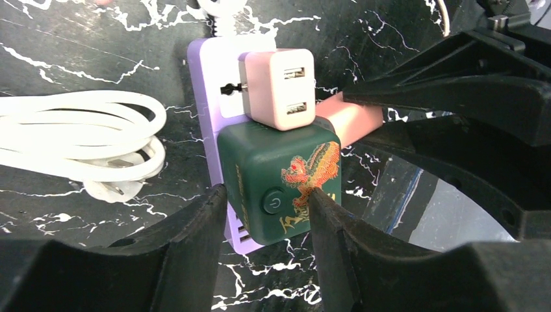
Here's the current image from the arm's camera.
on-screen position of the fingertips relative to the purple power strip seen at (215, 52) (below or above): Below.
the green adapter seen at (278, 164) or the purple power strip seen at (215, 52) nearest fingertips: The green adapter.
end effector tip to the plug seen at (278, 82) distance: 5.6cm.
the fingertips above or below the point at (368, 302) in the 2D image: Above.
